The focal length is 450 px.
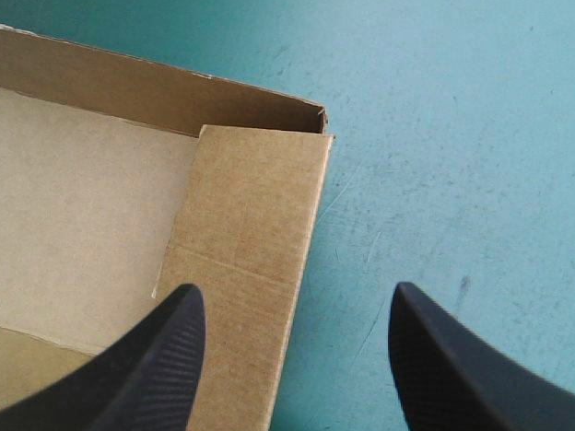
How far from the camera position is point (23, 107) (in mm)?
368

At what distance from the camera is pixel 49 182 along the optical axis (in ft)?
1.19

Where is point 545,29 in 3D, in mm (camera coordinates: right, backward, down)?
(212, -370, -153)

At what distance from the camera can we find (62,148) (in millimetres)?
365

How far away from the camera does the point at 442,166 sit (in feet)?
1.17

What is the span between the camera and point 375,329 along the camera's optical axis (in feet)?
1.12

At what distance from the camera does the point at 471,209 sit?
35.2 cm

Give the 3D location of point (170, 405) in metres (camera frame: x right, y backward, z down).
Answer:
(-0.024, -0.095, 0.039)

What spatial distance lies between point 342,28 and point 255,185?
0.664 ft

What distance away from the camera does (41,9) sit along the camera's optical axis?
1.252 feet

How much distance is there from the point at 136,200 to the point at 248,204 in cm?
15.4

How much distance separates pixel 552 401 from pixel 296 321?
28.1 cm

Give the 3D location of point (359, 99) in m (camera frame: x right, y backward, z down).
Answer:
(0.059, -0.366, -0.095)

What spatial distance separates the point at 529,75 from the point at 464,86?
52 millimetres

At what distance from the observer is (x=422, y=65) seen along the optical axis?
368mm

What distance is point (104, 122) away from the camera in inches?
14.48

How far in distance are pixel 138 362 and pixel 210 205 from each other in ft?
0.58

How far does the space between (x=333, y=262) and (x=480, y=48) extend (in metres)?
0.21
